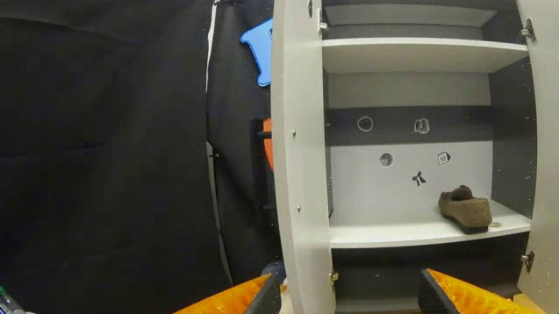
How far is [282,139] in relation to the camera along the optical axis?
28.5 centimetres

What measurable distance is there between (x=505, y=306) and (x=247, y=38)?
1278 mm

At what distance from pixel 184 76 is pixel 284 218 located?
0.91 meters

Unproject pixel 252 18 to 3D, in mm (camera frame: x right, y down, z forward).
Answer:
(-160, -700, 1133)

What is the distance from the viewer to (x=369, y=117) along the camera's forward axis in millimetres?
760

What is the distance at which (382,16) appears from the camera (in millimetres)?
646

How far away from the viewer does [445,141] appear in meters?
0.70

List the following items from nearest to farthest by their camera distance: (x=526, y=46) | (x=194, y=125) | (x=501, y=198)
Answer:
(x=526, y=46) → (x=501, y=198) → (x=194, y=125)

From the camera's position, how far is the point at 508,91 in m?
0.53

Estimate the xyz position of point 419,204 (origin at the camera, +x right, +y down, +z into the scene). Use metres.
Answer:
(0.400, 0.162, 0.726)

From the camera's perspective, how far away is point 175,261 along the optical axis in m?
0.92

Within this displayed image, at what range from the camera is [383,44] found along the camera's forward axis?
0.49 m

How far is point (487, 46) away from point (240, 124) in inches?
37.35

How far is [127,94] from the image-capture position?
2.533 feet

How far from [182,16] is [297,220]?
103.0 centimetres

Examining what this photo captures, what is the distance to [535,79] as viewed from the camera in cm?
38.0

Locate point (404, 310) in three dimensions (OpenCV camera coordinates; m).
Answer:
(0.237, 0.375, 0.464)

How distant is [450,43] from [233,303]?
59.6 cm

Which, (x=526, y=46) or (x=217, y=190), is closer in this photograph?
(x=526, y=46)

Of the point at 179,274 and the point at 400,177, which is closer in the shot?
the point at 400,177

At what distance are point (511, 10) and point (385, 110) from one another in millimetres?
487

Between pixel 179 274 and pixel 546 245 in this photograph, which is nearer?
pixel 546 245

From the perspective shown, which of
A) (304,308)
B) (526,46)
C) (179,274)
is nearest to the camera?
(304,308)
